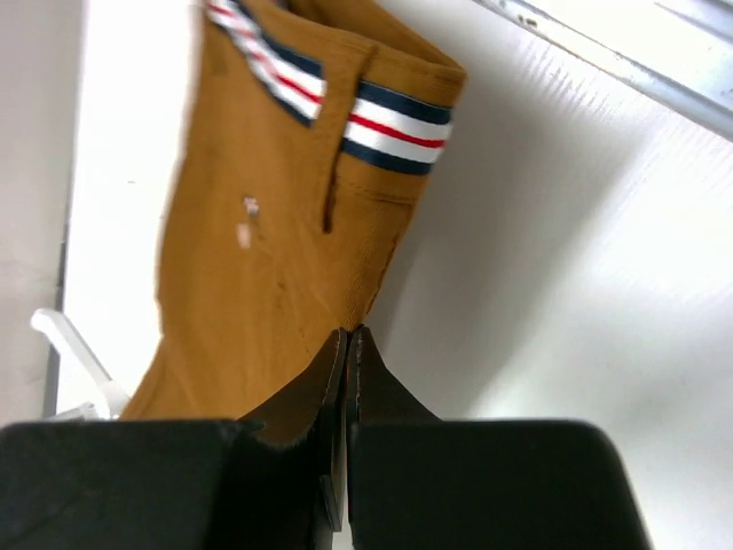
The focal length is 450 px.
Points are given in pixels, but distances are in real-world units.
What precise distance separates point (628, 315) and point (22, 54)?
0.57 metres

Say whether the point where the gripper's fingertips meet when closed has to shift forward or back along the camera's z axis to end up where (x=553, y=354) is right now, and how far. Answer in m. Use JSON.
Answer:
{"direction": "forward", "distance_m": 0.077}

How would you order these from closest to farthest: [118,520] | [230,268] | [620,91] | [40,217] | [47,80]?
[118,520], [620,91], [230,268], [47,80], [40,217]

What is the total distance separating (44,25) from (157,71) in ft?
0.53

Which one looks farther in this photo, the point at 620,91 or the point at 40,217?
the point at 40,217

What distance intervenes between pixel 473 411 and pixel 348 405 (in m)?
0.19

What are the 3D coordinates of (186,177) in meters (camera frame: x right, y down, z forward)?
(-0.137, -0.076, 0.338)

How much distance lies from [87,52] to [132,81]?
0.09 m

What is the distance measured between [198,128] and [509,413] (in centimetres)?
27.4

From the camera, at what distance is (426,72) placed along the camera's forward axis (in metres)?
0.15

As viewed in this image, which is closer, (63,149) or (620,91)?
(620,91)

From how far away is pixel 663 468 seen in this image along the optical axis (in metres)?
0.20

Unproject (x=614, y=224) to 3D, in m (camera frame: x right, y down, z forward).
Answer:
(0.109, -0.024, 0.199)

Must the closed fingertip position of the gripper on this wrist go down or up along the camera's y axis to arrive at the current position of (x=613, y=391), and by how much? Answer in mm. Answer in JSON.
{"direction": "down", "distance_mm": 34}

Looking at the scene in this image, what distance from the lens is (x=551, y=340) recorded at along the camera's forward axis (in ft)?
0.74

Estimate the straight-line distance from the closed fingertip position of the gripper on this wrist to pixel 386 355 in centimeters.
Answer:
14.6

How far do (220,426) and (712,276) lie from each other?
8.28 inches

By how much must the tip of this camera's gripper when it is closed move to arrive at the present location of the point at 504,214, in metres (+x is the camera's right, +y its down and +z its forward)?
(0.073, -0.051, 0.078)

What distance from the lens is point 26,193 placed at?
0.53 metres

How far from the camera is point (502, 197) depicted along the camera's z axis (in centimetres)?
22.6

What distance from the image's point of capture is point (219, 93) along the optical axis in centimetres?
28.2

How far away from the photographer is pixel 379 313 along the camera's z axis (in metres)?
0.29

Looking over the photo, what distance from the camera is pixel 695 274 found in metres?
0.18

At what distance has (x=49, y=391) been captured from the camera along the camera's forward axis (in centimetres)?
75.0

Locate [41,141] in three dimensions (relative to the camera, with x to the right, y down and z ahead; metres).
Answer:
(-0.369, -0.154, 0.504)

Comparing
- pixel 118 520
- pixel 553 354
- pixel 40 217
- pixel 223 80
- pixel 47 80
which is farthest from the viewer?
pixel 40 217

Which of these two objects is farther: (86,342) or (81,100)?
(86,342)
